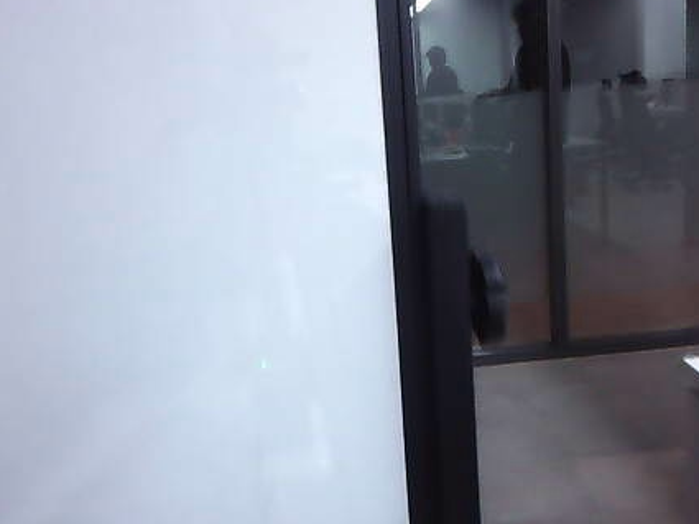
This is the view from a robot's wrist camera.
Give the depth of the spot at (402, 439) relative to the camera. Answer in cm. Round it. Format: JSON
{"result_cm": 41}
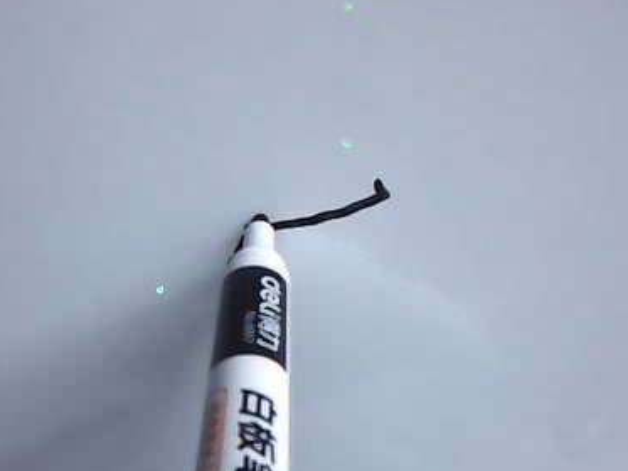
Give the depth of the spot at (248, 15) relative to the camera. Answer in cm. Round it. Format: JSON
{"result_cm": 19}
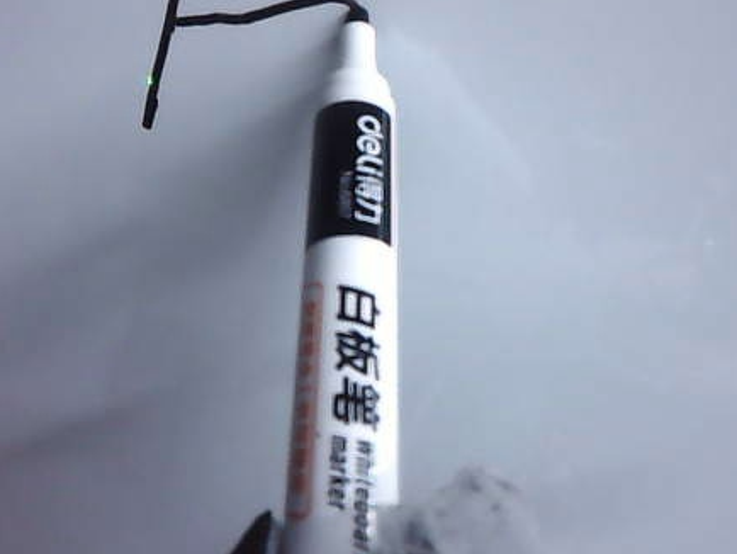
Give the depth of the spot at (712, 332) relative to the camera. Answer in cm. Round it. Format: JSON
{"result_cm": 16}
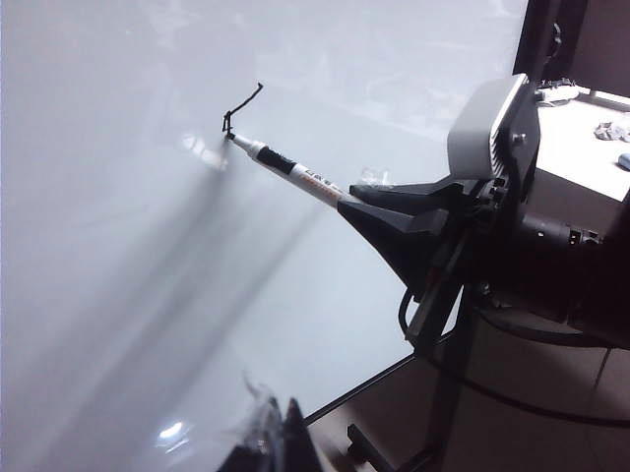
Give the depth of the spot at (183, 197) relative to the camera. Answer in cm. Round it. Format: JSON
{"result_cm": 34}
